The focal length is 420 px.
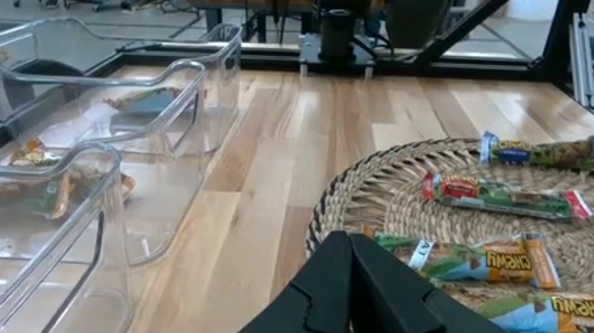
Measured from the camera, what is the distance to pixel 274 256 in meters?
0.32

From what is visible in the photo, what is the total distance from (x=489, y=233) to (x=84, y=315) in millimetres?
298

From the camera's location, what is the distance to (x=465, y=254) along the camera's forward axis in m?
0.28

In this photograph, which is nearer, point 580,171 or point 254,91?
point 580,171

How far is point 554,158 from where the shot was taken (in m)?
0.42

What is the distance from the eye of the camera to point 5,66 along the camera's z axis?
1.607 feet

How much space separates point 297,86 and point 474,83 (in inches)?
11.64

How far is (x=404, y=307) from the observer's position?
0.07 metres

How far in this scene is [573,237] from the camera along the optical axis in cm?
32.5

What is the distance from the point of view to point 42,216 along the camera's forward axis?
1.105 ft

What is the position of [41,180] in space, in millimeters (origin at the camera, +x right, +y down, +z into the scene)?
(-152, 8, 256)

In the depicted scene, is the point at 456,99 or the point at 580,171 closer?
the point at 580,171

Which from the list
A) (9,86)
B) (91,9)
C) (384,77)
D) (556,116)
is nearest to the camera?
(9,86)

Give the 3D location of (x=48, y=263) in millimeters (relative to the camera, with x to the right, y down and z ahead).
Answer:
(-97, 38, 167)

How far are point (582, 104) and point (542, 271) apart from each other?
451mm

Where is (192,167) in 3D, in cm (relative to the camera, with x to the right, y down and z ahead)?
(-9.5, 0.1, 38.9)

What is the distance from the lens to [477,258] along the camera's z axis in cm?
27.6

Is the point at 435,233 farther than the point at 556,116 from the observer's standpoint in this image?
No

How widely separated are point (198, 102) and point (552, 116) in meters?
0.48

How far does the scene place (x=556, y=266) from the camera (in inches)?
11.67

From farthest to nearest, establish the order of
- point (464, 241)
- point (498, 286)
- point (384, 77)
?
point (384, 77) → point (464, 241) → point (498, 286)

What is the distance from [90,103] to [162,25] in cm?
339.5

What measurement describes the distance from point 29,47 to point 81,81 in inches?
2.74
